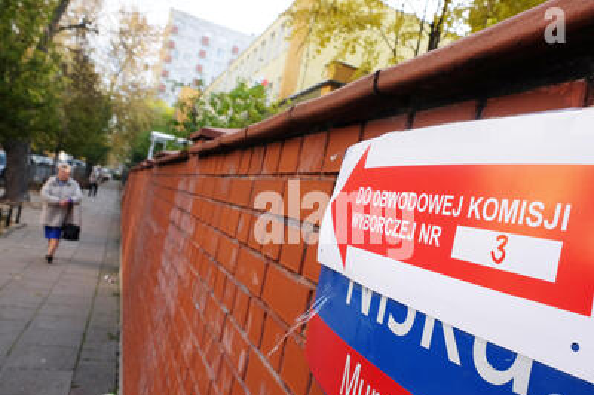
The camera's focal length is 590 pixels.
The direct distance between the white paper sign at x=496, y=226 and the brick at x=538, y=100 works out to 18 centimeters.
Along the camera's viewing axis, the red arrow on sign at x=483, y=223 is 71 centimeters out.
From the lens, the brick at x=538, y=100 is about 75 centimeters away.
